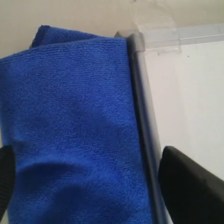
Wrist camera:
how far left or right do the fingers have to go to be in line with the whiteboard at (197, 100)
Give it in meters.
right: 0.074 meters
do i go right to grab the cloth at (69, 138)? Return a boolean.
false
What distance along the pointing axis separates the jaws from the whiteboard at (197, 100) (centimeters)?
5.0 centimeters
